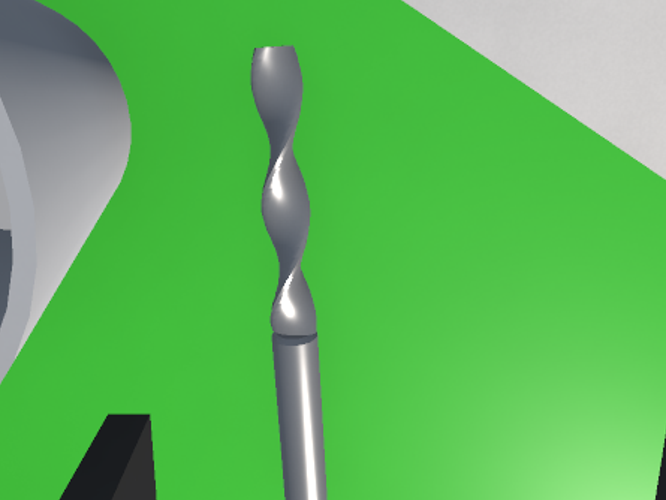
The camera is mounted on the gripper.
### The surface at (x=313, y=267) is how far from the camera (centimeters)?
15.7 centimeters.

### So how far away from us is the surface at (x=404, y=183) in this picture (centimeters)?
15.0 centimeters.

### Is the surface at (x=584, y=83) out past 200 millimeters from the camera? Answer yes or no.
No.

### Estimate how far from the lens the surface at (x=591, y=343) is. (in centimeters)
16.4 centimeters.

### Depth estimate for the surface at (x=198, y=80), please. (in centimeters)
14.1 centimeters.

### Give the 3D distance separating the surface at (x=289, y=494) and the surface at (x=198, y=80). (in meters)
0.110 meters.

